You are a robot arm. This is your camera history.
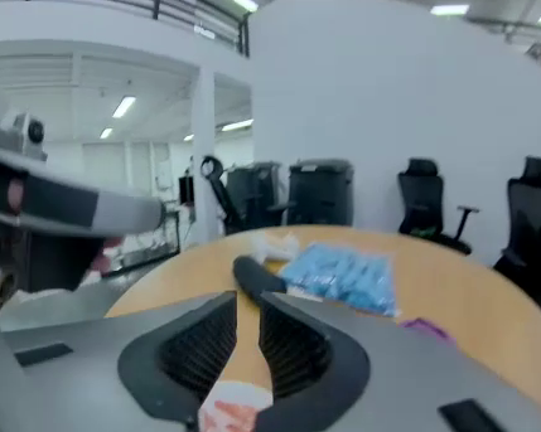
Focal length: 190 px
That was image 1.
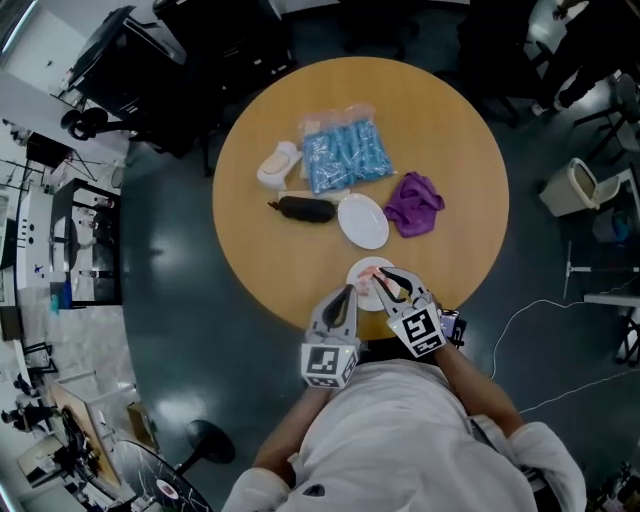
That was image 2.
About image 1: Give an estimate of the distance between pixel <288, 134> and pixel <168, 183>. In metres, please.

3.88m

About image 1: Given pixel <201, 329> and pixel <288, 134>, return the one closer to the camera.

pixel <201, 329>

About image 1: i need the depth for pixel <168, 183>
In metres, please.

4.72m

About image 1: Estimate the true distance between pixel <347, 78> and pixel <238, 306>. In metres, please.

2.39m

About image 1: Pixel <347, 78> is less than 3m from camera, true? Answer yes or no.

yes

